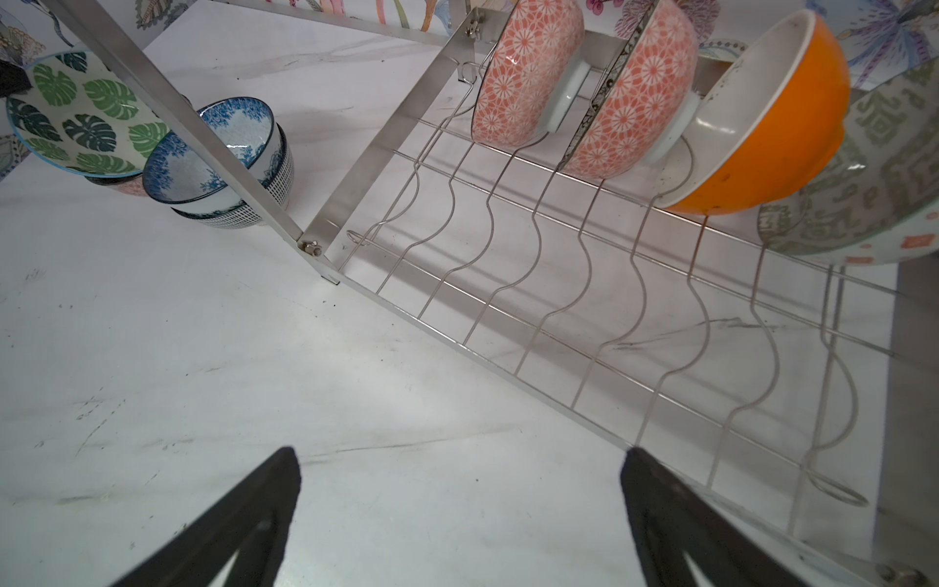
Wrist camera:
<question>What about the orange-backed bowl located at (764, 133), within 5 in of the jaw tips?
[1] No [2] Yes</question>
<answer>1</answer>
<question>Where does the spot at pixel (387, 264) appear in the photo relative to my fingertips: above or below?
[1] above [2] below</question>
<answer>1</answer>
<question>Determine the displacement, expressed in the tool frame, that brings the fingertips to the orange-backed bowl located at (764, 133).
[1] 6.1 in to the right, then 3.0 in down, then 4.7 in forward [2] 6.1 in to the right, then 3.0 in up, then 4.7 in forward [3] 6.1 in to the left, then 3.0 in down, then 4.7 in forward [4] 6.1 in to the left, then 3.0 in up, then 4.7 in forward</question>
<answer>2</answer>
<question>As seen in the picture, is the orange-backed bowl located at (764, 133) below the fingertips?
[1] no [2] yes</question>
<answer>1</answer>
